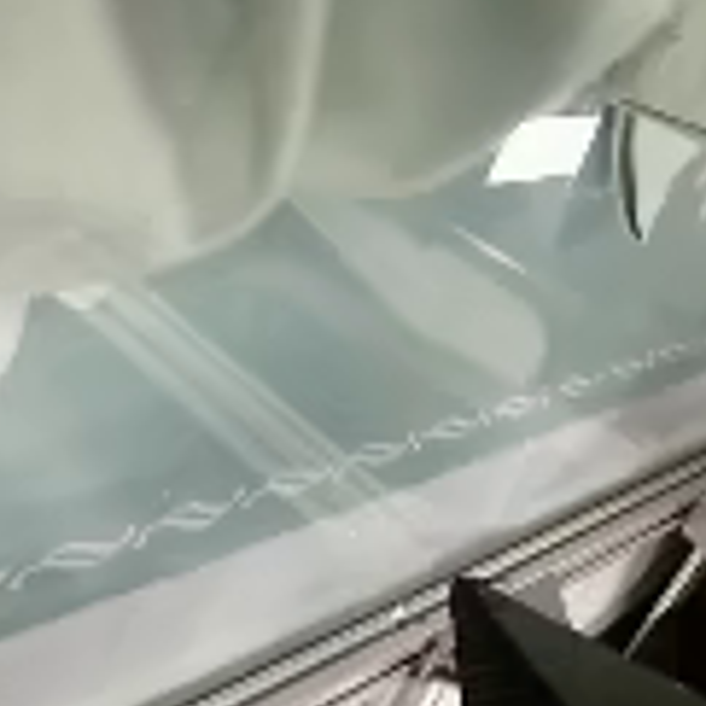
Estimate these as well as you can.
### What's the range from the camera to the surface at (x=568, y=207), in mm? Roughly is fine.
It's 366 mm away.

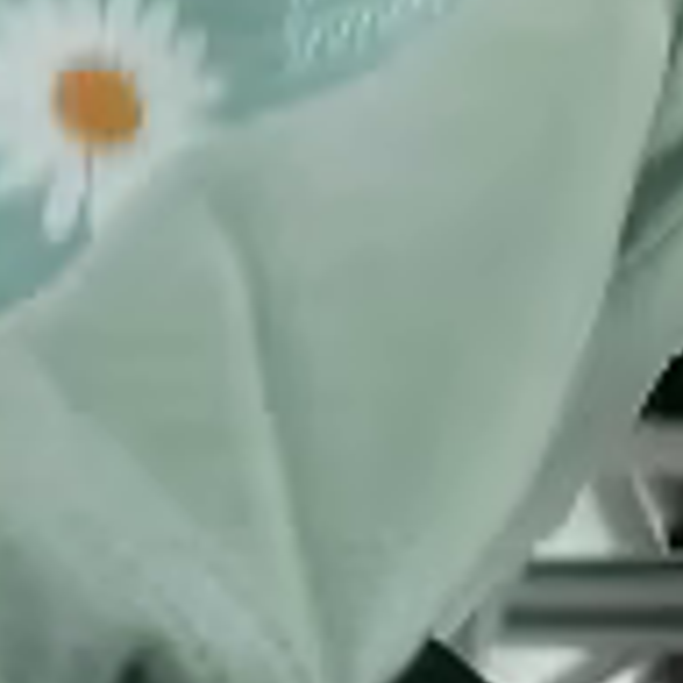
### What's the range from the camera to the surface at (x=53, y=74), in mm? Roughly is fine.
It's 652 mm away.

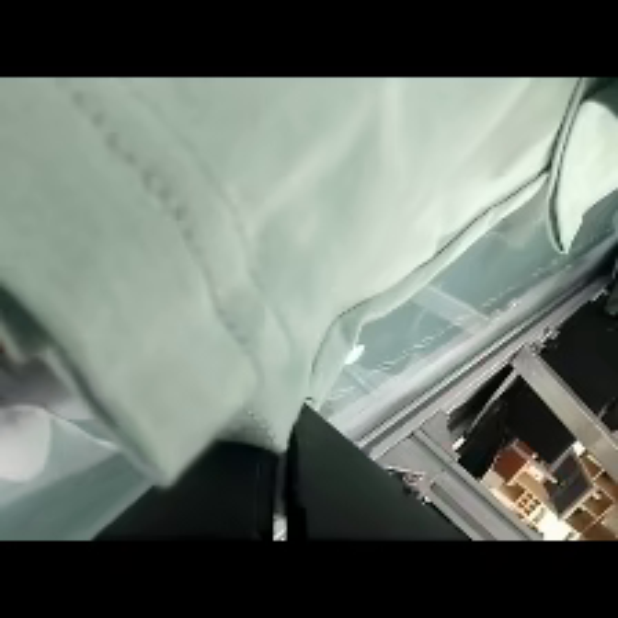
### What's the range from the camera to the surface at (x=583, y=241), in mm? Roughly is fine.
It's 467 mm away.

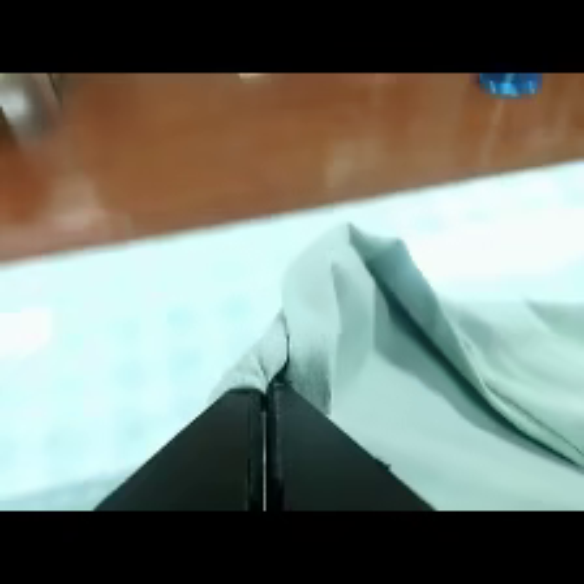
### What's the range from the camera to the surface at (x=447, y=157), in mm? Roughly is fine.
It's 1013 mm away.

